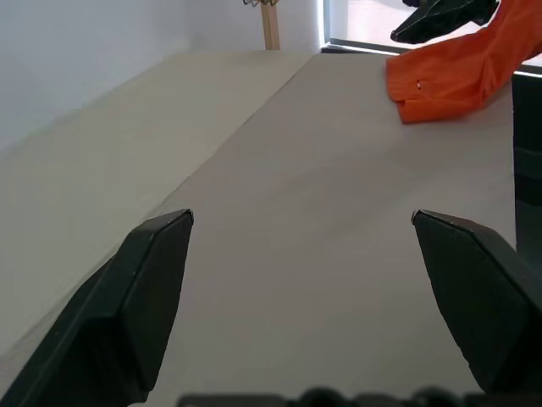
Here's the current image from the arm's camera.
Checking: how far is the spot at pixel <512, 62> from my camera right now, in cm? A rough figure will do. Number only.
47
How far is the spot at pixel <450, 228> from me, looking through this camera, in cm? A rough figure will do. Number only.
8
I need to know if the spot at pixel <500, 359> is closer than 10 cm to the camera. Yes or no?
Yes.
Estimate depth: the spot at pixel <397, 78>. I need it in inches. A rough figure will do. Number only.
23
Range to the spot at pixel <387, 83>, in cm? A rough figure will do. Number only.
58
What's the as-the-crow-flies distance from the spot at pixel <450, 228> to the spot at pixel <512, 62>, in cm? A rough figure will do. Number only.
53
